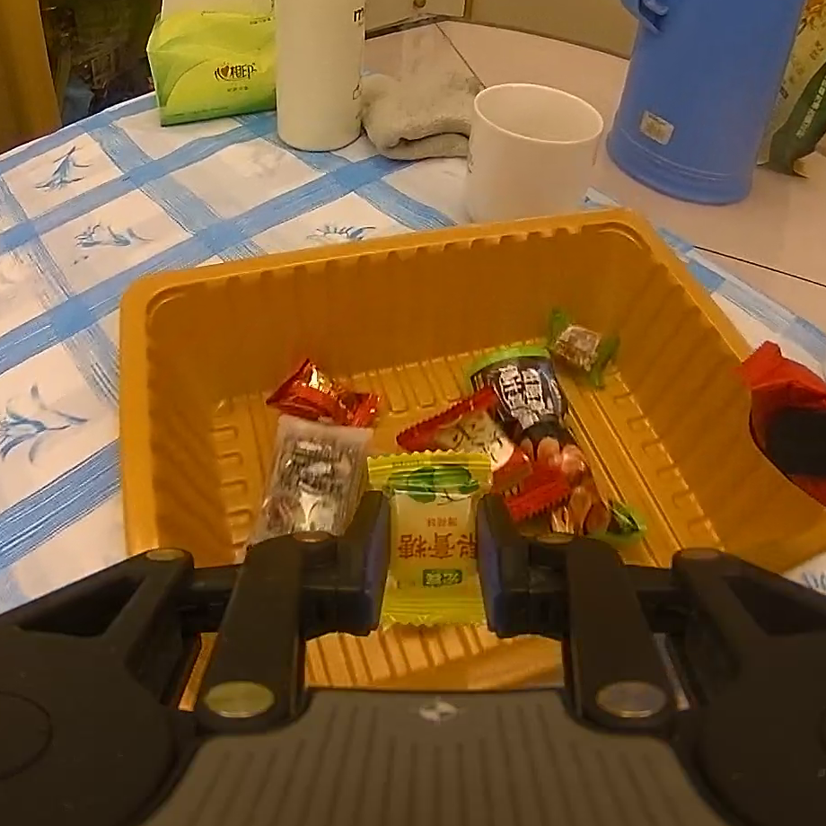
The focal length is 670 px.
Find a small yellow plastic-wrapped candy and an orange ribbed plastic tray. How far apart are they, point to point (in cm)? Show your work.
Small yellow plastic-wrapped candy: pixel (431, 491), depth: about 15.1 cm
Orange ribbed plastic tray: pixel (396, 317), depth: about 34.0 cm
Difference in the image plane: about 5.1 cm
Depth difference = 34.0 - 15.1 = 18.9 cm
Total distance = sqrt(difference in the image plane^2 + depth difference^2) = sqrt(5.1^2 + 18.9^2) = 19.6 cm
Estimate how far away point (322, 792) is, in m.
0.047
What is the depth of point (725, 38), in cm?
42.3
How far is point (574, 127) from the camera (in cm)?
42.3
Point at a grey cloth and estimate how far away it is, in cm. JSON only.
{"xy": [416, 118], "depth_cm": 49.3}
